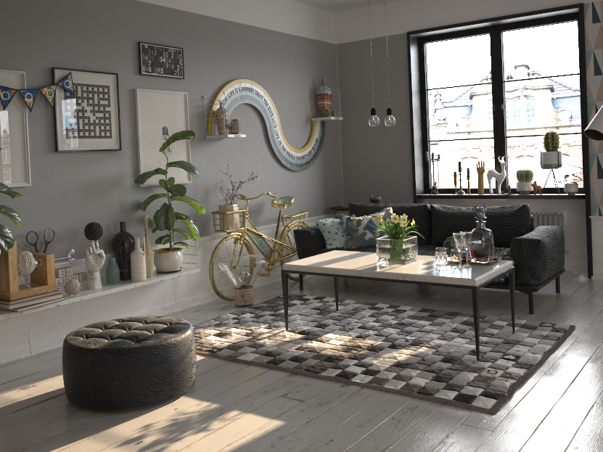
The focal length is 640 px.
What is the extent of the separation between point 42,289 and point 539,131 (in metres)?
35.7

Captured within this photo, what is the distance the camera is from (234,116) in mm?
6129

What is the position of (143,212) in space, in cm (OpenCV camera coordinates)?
(-130, -11, 525)

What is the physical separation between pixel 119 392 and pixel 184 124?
111 inches

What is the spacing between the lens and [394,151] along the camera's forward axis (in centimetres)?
734

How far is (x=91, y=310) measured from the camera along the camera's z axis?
488 centimetres

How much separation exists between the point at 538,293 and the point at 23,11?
15.4 ft

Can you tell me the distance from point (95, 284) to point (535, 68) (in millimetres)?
35641

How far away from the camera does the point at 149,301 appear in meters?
5.34

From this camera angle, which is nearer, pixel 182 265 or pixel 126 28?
pixel 126 28

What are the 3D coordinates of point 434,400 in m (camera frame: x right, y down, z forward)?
(0.68, 0.89, 3.38)

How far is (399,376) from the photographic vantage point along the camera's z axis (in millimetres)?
3691

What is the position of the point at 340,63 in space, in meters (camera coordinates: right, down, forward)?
(0.47, -1.95, 7.61)

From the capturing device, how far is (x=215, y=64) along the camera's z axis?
589 cm

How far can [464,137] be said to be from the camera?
38.6 m

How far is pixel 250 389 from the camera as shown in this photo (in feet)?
12.0

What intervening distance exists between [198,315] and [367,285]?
1783mm

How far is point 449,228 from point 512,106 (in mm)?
33500

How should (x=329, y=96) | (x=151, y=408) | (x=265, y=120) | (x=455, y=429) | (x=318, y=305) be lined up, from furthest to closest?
(x=329, y=96) → (x=265, y=120) → (x=318, y=305) → (x=151, y=408) → (x=455, y=429)

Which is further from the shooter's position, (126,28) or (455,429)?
(126,28)

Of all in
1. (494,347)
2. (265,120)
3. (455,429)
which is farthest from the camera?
(265,120)

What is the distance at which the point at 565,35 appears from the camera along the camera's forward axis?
34.7 meters

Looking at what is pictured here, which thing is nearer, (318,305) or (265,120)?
(318,305)
